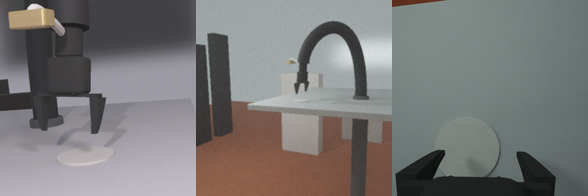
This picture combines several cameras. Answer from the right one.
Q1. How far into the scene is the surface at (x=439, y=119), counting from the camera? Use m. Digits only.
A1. 0.20

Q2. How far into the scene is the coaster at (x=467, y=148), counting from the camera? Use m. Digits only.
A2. 0.20

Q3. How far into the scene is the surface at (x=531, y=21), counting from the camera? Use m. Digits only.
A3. 0.21

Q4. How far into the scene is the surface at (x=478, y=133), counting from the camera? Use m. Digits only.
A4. 0.20

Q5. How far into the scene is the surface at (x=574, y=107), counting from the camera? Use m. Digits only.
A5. 0.21

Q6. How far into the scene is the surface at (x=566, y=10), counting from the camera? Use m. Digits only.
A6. 0.21

